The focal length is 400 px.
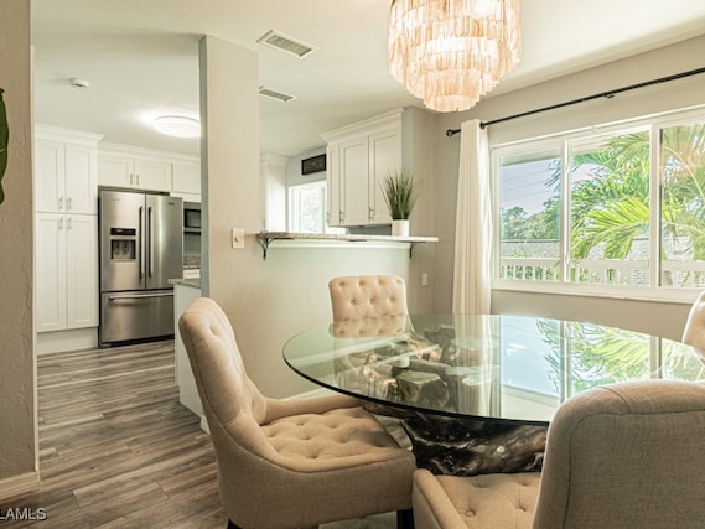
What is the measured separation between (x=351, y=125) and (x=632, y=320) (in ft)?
10.0

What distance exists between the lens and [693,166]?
262 centimetres

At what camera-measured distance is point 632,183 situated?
2.87 meters

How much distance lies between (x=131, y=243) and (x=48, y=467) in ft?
11.0

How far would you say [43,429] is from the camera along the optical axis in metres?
2.63

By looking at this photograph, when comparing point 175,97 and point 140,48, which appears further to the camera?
point 175,97

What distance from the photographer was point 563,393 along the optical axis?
1.23 metres

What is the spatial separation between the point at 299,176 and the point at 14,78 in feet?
12.7

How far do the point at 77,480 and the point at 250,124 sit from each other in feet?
7.33

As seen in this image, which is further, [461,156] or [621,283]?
[461,156]

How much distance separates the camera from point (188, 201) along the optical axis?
18.8ft

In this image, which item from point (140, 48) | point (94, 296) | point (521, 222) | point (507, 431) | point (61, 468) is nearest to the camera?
point (507, 431)

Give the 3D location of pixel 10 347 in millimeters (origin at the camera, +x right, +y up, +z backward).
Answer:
(-1585, -385, -1890)

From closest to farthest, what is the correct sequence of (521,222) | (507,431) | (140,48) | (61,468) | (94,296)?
1. (507,431)
2. (61,468)
3. (140,48)
4. (521,222)
5. (94,296)

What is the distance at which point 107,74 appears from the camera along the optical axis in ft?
10.0

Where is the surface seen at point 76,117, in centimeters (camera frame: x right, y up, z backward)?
(-275, 147, -405)

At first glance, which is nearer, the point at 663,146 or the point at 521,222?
the point at 663,146

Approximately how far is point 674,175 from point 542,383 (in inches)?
89.8

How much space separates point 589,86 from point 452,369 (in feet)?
8.65

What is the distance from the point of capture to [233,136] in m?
2.62

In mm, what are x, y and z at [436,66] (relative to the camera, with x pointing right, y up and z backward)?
(354, 832, -1693)

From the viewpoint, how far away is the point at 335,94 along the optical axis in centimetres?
344

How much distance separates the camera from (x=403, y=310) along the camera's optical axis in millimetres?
2744
